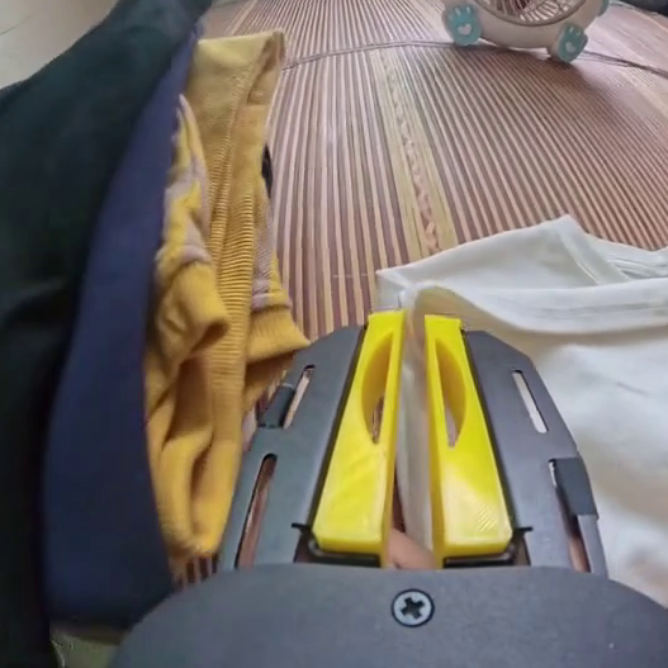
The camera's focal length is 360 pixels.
What's the depth to pixel (x=269, y=284) (centimeters)? 17.2 cm
Is pixel (x=202, y=114) nearer to the point the photo was taken from than pixel (x=481, y=242)? Yep
In this photo, does pixel (x=353, y=102) lie less than 70 cm from the point the shot was taken from? Yep
